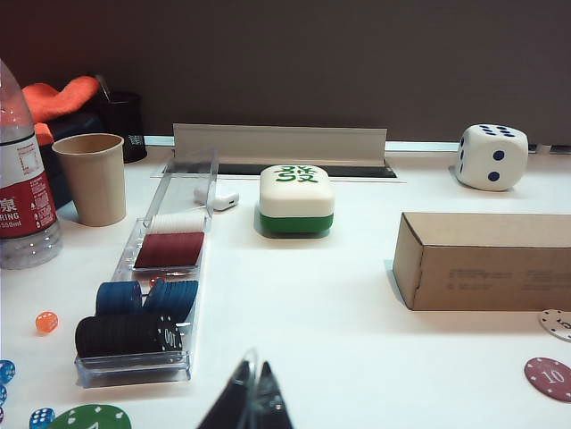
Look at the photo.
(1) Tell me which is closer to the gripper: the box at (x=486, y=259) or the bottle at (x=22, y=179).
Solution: The box
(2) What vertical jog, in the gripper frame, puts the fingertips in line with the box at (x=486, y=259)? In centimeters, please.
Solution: Down 11.9 cm
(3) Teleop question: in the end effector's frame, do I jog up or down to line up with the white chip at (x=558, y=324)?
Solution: Down
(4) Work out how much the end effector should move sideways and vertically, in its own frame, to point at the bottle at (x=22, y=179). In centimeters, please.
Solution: Left 24.0 cm, down 7.1 cm
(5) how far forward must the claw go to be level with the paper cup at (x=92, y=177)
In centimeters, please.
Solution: 34.8 cm
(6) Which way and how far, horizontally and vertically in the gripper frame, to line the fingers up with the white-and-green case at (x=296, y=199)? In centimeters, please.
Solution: Right 1.0 cm, down 12.2 cm
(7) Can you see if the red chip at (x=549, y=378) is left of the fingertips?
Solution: No
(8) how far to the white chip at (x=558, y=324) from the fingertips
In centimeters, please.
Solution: 35.5 cm
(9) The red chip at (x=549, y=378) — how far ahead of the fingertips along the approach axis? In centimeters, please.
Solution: 14.1 cm
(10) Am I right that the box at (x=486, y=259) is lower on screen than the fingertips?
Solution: No
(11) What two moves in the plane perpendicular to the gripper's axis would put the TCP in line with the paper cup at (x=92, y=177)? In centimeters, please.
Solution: Left 21.6 cm, down 10.2 cm
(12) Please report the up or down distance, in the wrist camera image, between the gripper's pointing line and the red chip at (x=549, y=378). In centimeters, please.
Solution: Down 17.1 cm
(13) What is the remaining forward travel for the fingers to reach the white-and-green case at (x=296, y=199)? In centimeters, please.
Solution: 33.5 cm
